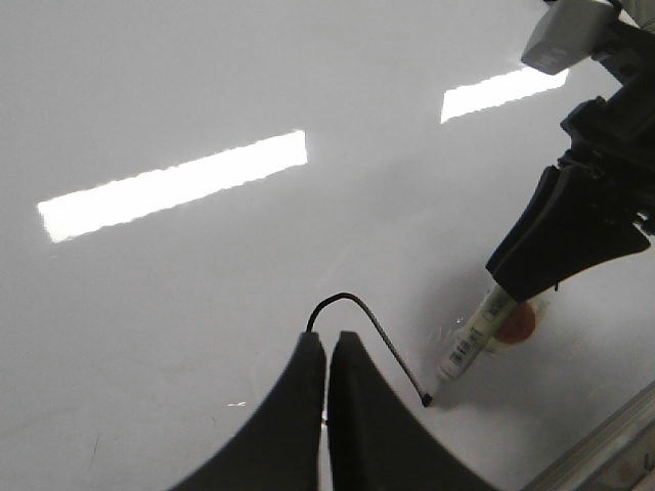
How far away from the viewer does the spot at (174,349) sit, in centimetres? Roughly 26.6 cm from the viewpoint.
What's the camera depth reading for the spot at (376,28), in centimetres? The depth is 44.6 cm.
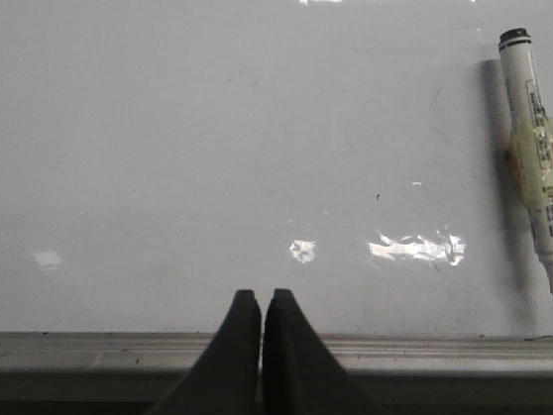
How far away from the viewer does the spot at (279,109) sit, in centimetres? Roughly 25.9 cm from the viewpoint.
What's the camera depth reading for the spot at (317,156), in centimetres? The depth is 25.7 cm.
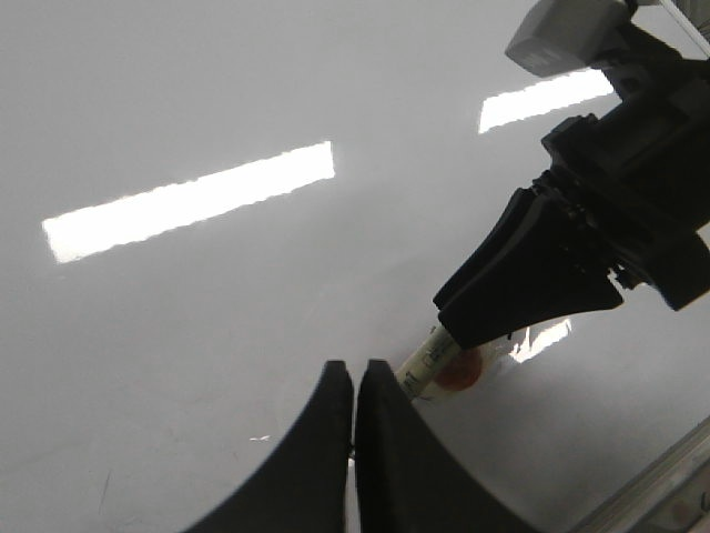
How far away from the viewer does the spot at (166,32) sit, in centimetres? Roughly 36.4 cm from the viewpoint.
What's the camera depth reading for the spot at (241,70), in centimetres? The depth is 36.9 cm.
